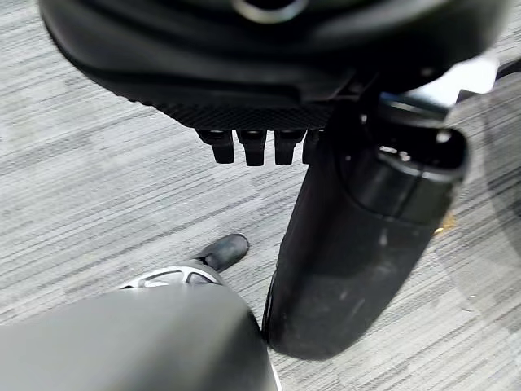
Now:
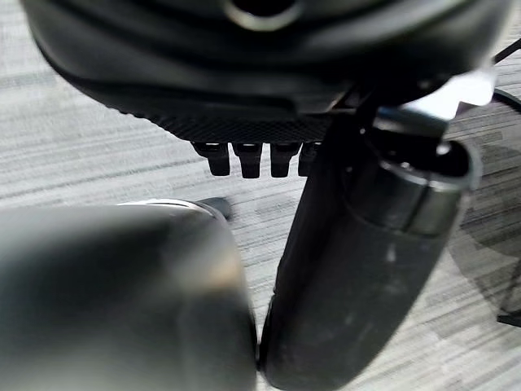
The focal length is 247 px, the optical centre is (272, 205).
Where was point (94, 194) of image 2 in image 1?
[157, 252]
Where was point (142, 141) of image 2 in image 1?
[191, 190]
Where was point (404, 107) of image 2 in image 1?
moved
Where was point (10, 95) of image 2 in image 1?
[46, 168]
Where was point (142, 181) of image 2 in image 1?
[199, 230]
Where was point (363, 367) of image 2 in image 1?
on the gripper
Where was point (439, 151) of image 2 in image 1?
on the gripper
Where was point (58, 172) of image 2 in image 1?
[116, 238]
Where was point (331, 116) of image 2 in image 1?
on the gripper
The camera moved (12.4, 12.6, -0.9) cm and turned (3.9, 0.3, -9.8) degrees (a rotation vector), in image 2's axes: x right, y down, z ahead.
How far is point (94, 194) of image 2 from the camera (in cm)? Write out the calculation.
Same point in image 1: (157, 252)
Lens distortion: small
With the camera's turn undone = (157, 252) rotated by (-3.9, -0.3, 9.8) degrees = (146, 249)
Disparity in y = 249 − 194 = 55 px
Pixels from centre = 249 − 205 = 44 px
Depth = (focal length × move down − pixels from centre × move ahead) / disparity = (247 × 12.6 − 44 × (-0.9)) / 55 = (3112.2 − (-39.6)) / 55 = 3151.8 / 55 = 57.3 cm
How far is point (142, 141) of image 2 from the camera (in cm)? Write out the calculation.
Same point in image 1: (191, 190)
Lens distortion: small
With the camera's turn undone = (191, 190) rotated by (-3.9, -0.3, 9.8) degrees = (192, 193)
Disparity in y = 193 − 141 = 52 px
Pixels from centre = 193 − 205 = -12 px
Depth = (focal length × move down − pixels from centre × move ahead) / disparity = (247 × 12.6 − (-12) × (-0.9)) / 52 = (3112.2 − 10.8) / 52 = 3101.4 / 52 = 59.6 cm
